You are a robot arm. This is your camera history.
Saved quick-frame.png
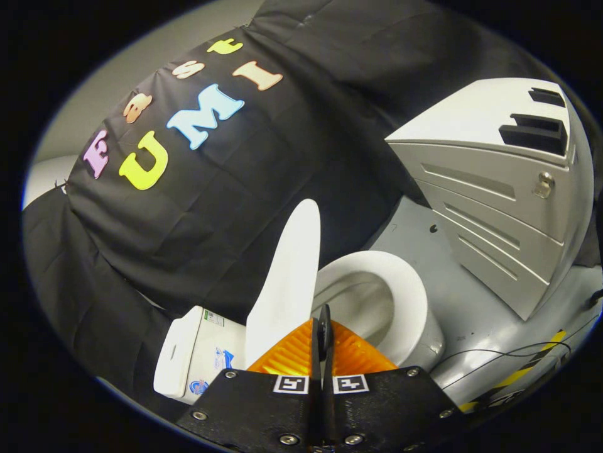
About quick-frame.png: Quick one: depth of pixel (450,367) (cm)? ~34.1 cm.
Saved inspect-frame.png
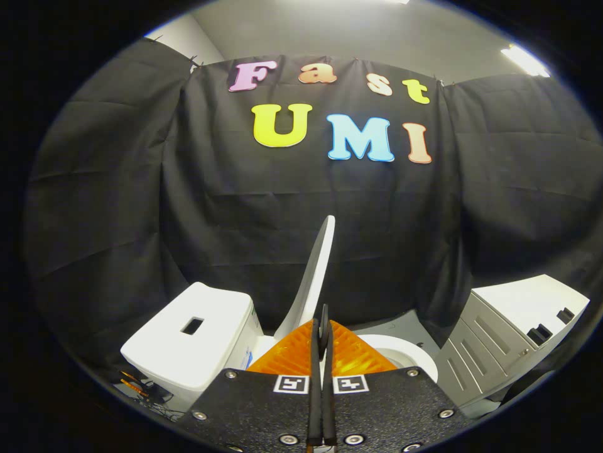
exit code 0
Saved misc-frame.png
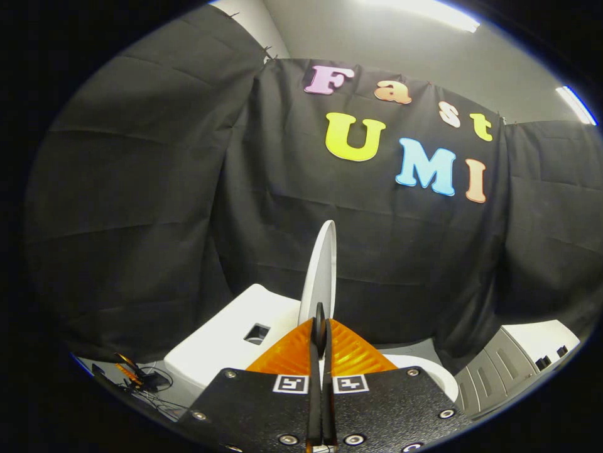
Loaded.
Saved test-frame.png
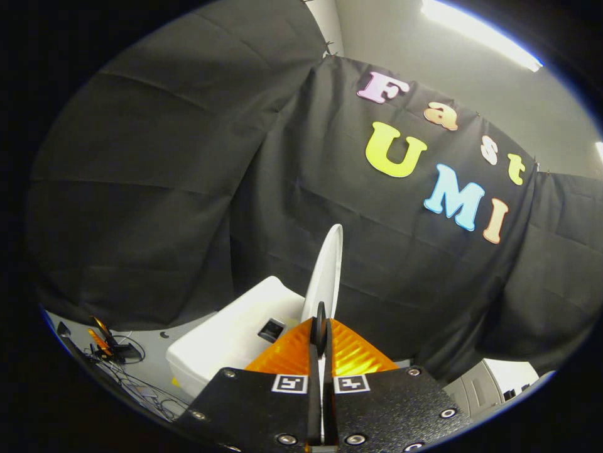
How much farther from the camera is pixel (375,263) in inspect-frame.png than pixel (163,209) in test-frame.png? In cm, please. 43.7 cm.
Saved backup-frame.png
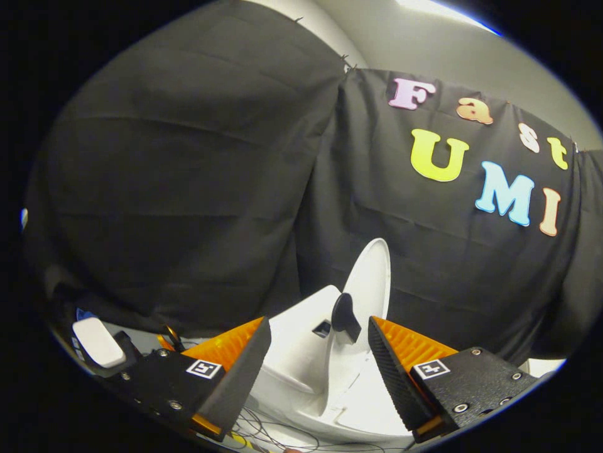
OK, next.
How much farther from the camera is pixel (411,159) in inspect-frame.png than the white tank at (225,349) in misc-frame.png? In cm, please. 79.3 cm.
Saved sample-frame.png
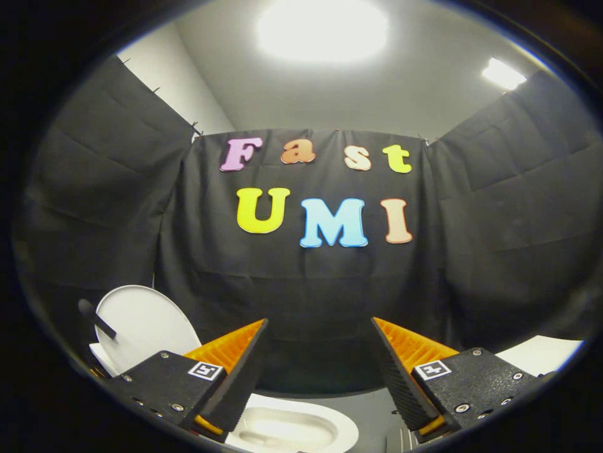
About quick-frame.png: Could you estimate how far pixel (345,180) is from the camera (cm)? ~109.2 cm.
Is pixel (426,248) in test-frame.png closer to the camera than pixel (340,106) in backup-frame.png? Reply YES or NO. YES.
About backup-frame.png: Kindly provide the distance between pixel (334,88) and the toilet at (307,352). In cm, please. ~156.5 cm.
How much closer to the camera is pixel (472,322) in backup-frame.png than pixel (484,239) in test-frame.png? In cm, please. 15.1 cm.
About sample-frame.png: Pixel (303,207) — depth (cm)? ~121.5 cm.
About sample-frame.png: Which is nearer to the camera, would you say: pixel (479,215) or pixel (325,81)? Pixel (479,215).
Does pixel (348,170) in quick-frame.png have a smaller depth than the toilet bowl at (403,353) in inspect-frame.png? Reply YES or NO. NO.
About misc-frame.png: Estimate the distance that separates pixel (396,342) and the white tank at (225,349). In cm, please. ~129.2 cm.
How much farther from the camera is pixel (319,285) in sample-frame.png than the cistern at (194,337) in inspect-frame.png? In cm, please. 73.6 cm.
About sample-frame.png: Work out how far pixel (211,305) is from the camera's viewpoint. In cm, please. ~100.8 cm.
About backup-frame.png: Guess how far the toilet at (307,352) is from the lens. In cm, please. ~30.5 cm.
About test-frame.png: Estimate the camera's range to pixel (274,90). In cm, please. ~88.6 cm.
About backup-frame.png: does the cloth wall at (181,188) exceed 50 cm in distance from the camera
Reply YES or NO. YES.
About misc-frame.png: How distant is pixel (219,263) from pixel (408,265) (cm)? ~103.1 cm.
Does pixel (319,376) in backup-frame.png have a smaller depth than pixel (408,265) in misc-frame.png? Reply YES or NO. YES.
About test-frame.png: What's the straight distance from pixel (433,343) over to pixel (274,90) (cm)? ~208.4 cm.
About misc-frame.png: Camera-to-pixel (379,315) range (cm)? ~102.6 cm.
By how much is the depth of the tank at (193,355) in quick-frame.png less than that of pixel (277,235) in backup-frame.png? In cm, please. 77.0 cm.
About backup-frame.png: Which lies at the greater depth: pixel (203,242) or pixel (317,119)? Pixel (317,119).
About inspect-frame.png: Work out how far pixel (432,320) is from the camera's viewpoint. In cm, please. ~113.2 cm.
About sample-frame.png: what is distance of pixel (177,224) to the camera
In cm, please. ~116.7 cm.
